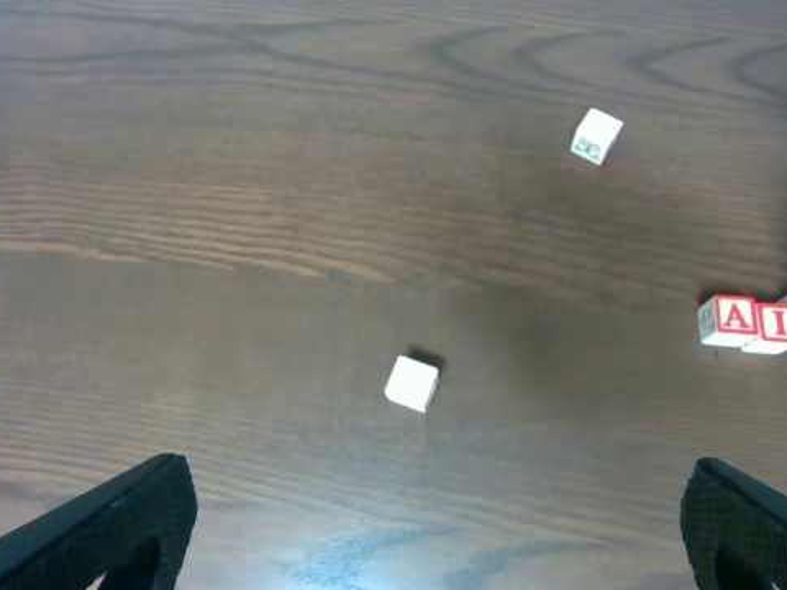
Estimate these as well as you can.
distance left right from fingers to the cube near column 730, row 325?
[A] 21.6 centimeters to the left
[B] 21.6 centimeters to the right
[B] 21.6 centimeters to the right

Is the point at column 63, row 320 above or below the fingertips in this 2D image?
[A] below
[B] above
[B] above

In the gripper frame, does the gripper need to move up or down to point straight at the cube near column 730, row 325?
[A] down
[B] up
[A] down

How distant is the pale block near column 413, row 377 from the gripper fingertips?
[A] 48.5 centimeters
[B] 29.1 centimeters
[B] 29.1 centimeters

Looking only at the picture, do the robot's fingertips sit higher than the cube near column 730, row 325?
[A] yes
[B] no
[B] no

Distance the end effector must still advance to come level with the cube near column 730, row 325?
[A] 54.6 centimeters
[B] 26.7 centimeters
[B] 26.7 centimeters

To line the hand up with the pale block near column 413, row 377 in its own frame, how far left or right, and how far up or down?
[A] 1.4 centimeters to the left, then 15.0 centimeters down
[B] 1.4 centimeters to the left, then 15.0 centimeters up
[A] 1.4 centimeters to the left, then 15.0 centimeters down

